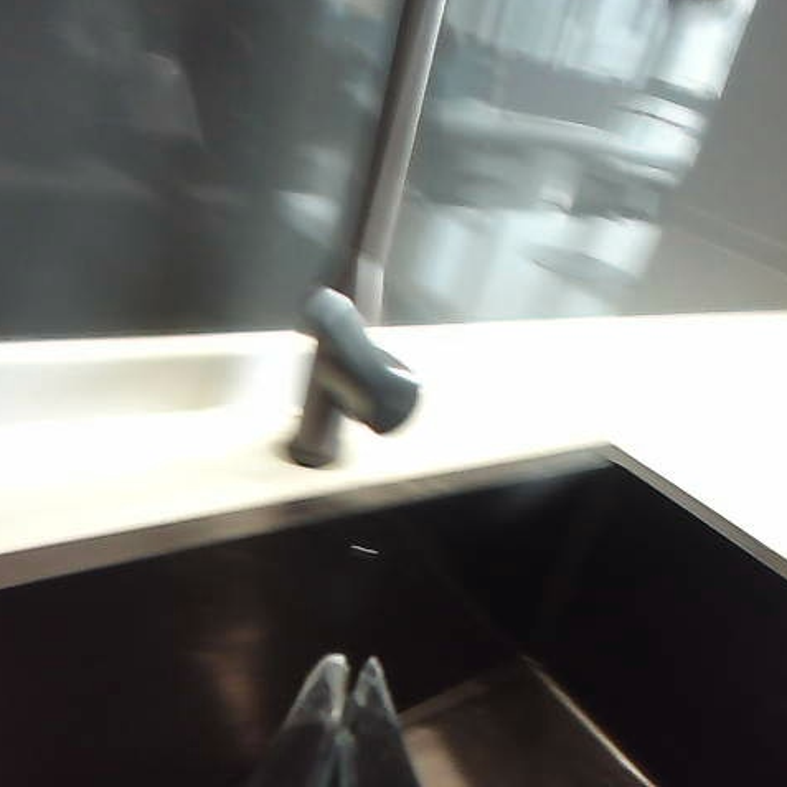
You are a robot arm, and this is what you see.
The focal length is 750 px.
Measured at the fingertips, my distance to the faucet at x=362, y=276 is 14.7 in.
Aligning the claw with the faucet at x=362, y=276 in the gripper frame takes 1.3 in left and 3.0 in down.
